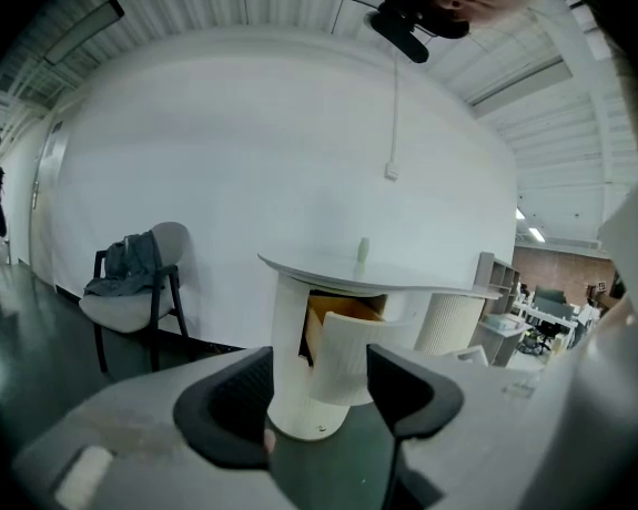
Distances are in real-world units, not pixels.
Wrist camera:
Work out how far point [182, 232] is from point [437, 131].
about 1.89 m
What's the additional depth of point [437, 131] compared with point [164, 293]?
about 0.38 m
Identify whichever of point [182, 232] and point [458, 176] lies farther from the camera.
point [458, 176]
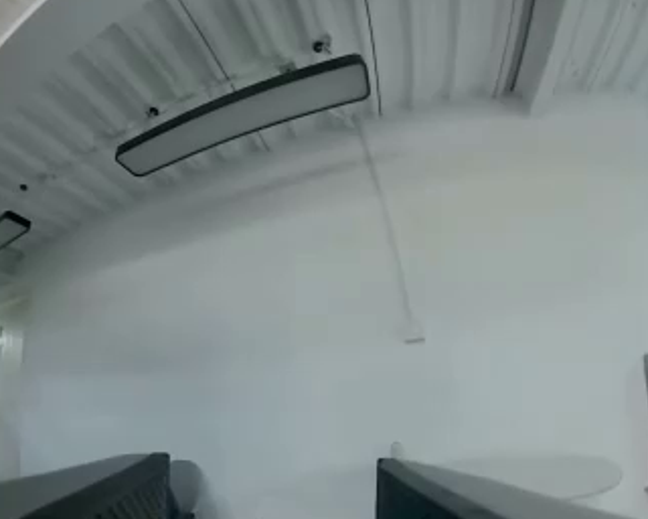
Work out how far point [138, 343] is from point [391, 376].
about 1.43 m
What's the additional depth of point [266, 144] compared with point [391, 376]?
about 0.61 m
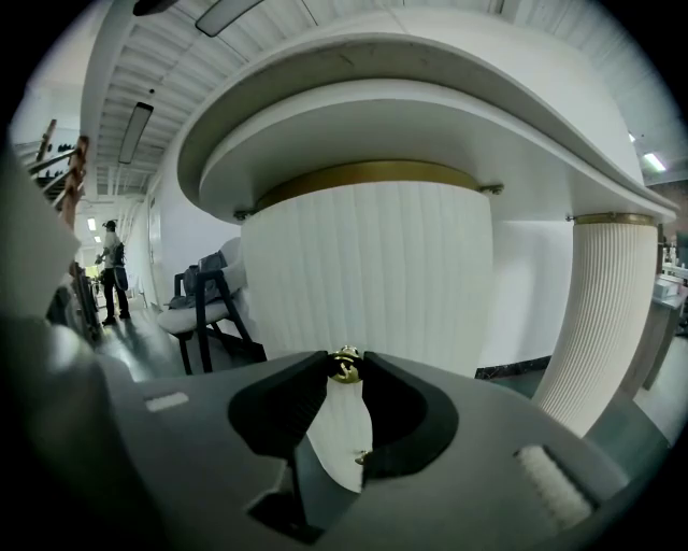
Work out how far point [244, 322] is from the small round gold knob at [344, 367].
about 1.02 m
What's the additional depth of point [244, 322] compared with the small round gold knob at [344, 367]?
about 0.77 m
